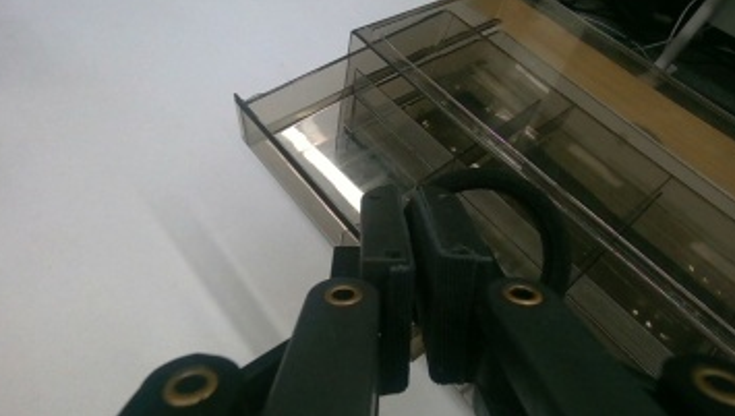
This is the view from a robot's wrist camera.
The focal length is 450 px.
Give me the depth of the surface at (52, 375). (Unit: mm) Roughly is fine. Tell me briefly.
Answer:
The depth of the surface at (52, 375) is 208 mm.
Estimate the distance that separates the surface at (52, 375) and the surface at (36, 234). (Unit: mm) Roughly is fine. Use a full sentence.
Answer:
The actual distance between the surface at (52, 375) and the surface at (36, 234) is close to 82 mm.
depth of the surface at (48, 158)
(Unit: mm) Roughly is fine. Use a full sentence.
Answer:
The z-distance from the camera to the surface at (48, 158) is 273 mm.
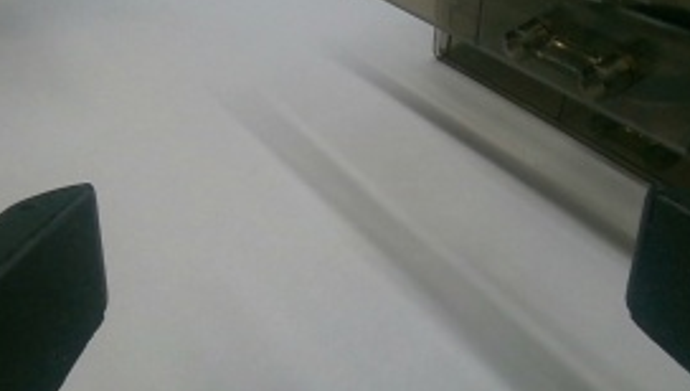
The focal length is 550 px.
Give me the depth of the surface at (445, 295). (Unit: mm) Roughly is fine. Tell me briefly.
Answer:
The depth of the surface at (445, 295) is 195 mm.
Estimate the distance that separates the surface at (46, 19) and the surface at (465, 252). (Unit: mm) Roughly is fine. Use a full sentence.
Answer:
The actual distance between the surface at (46, 19) and the surface at (465, 252) is close to 318 mm.
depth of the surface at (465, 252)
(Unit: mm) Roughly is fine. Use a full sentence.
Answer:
The z-distance from the camera to the surface at (465, 252) is 208 mm.
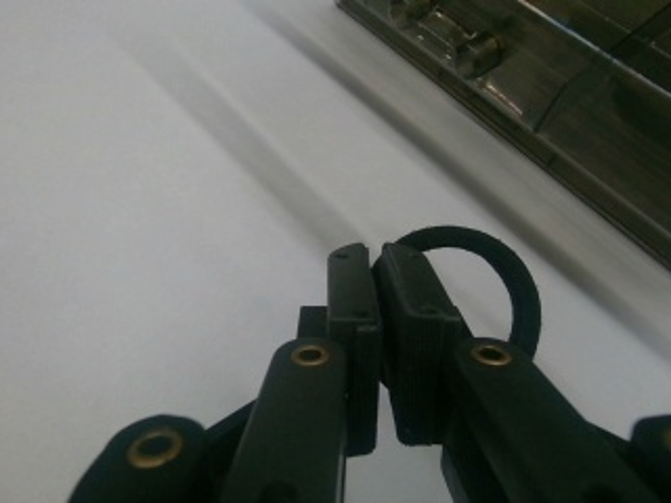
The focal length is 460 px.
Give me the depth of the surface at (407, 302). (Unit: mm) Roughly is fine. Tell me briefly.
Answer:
The depth of the surface at (407, 302) is 78 mm.
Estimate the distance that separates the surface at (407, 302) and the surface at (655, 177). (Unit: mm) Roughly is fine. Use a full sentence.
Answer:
The actual distance between the surface at (407, 302) and the surface at (655, 177) is close to 80 mm.
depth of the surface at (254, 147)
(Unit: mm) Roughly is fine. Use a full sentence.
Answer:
The z-distance from the camera to the surface at (254, 147) is 205 mm.
